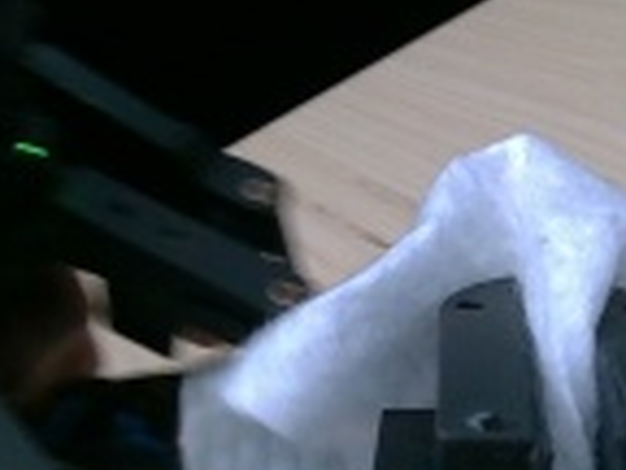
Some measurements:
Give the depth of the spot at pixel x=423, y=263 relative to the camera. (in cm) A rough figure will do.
10
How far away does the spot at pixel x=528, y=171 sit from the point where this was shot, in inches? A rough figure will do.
4
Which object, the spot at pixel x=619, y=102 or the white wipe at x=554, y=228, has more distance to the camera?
spot at pixel x=619, y=102
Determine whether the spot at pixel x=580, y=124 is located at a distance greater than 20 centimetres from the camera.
Yes
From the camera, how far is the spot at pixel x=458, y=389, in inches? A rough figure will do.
3
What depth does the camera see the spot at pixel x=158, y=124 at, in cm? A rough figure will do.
18
